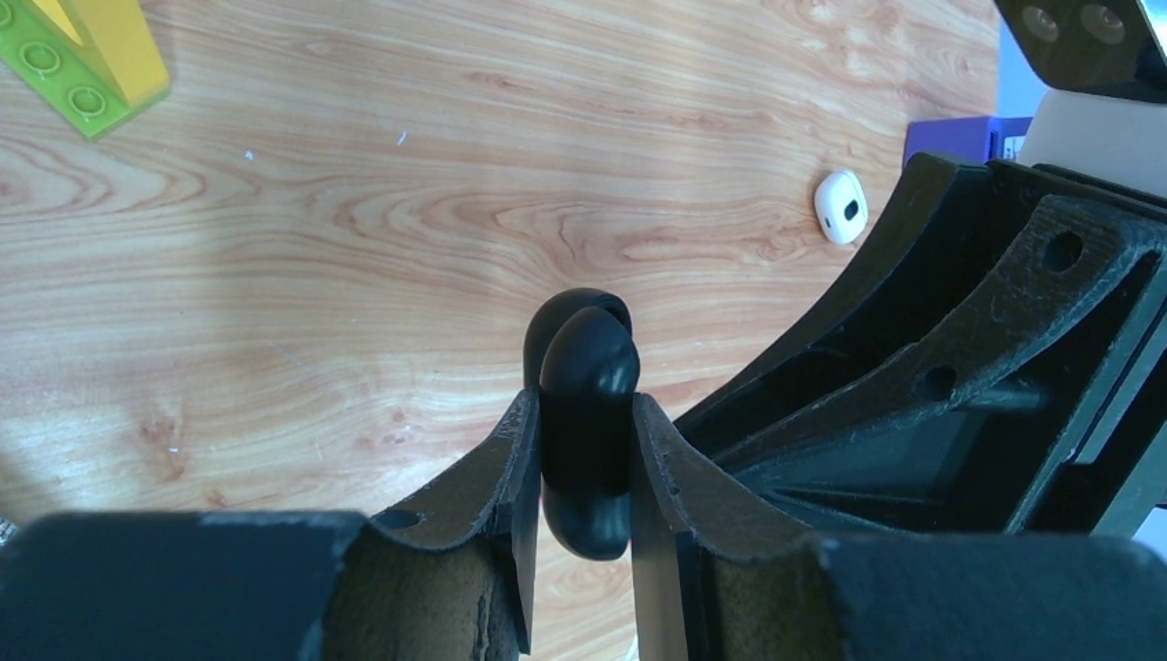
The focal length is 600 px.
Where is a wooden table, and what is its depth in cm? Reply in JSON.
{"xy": [317, 276], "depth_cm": 25.6}
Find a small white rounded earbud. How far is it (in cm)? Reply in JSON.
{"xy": [838, 207], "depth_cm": 45.2}
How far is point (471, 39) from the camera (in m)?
0.29
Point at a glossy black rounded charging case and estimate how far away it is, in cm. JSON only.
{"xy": [591, 413], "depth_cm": 13.1}
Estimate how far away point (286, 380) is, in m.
0.25
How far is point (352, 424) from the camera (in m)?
0.27
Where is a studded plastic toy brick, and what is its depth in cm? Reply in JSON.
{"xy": [69, 69], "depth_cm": 19.7}
